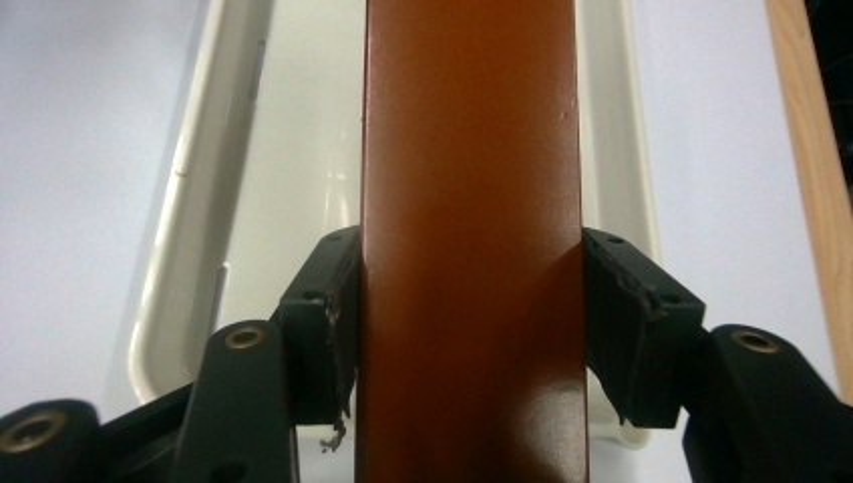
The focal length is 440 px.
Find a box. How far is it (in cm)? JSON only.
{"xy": [473, 202], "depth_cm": 8.4}
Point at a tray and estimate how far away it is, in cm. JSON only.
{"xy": [190, 250], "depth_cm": 16.4}
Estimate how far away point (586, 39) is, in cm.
26.1
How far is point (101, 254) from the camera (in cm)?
17.6
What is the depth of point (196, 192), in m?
0.166
